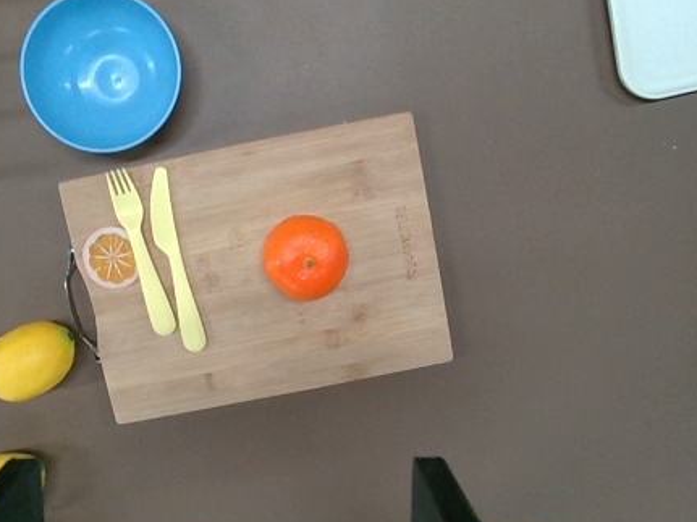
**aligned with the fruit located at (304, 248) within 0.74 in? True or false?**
False

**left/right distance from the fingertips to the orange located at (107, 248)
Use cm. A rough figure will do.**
14 cm to the left

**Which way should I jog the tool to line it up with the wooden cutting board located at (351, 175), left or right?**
Right

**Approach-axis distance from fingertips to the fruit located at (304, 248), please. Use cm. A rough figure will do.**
36 cm

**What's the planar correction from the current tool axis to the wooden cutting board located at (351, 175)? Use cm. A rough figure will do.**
9 cm to the right, 8 cm up

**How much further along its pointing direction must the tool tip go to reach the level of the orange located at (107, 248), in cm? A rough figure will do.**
42 cm

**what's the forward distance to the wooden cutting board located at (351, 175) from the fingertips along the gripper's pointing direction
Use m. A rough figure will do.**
0.42 m

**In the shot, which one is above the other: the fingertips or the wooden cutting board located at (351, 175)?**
The wooden cutting board located at (351, 175)

